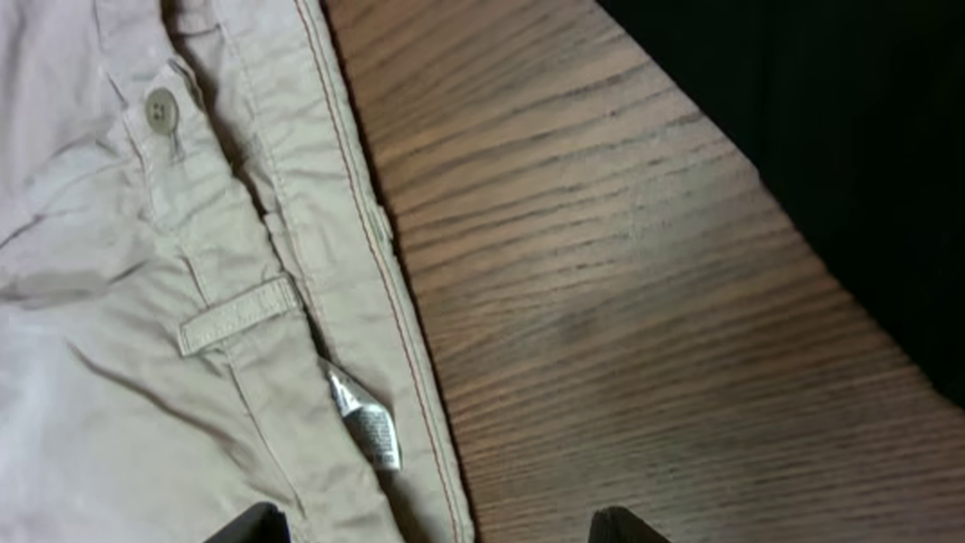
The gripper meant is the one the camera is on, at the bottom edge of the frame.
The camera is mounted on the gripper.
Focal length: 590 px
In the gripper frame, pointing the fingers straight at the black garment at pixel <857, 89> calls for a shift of 10.2 cm to the right and 6.4 cm up.
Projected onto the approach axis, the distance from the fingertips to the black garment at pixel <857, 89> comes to 8.0 cm.
